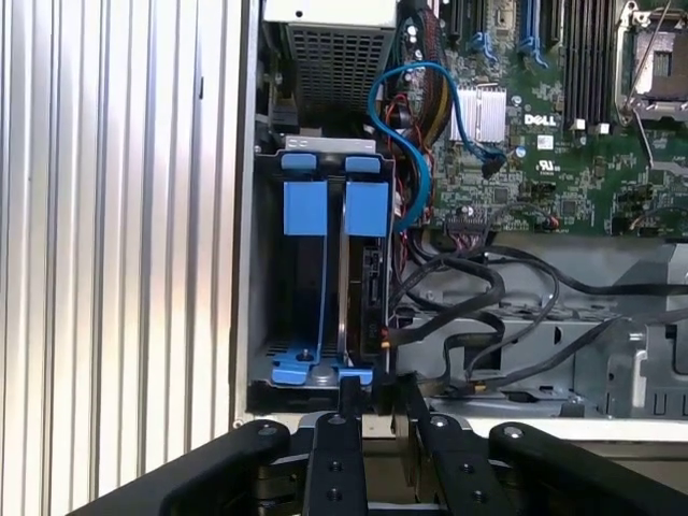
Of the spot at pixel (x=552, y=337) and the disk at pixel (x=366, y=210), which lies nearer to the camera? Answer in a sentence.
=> When the spot at pixel (x=552, y=337) and the disk at pixel (x=366, y=210) are compared by distance to the camera, the closer is the disk at pixel (x=366, y=210).
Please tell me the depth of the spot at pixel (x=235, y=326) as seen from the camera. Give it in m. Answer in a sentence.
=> In this image, the depth of the spot at pixel (x=235, y=326) is roughly 0.20 metres.
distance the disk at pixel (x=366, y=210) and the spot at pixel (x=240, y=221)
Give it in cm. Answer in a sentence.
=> The direct distance between the disk at pixel (x=366, y=210) and the spot at pixel (x=240, y=221) works out to 6 centimetres.
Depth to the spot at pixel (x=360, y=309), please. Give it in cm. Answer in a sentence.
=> The estimated depth of the spot at pixel (x=360, y=309) from the camera is 21 centimetres.
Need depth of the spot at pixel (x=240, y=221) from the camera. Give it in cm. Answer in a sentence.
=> Looking through the camera, the spot at pixel (x=240, y=221) is about 19 centimetres away.
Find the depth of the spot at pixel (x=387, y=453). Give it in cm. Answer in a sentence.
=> The spot at pixel (x=387, y=453) has a depth from the camera of 20 centimetres.
